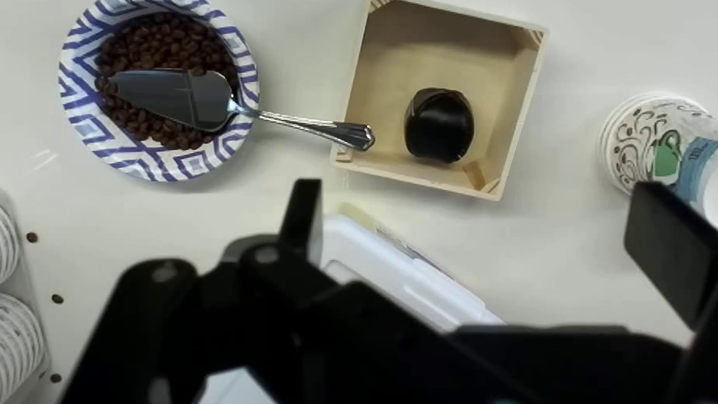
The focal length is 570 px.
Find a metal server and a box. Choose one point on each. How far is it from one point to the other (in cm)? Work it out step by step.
Metal server: at (174, 95), depth ~ 44.9 cm
Box: at (521, 113), depth ~ 41.4 cm
Offset in the image plane ~ 26.3 cm
Depth offset = 44.9 - 41.4 = 3.5 cm
Total distance = sqrt(offset in the image plane**2 + depth offset**2) = sqrt(26.3**2 + 3.5**2) = 26.5 cm
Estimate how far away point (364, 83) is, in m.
0.47
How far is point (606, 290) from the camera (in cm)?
51.8
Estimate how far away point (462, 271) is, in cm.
51.4
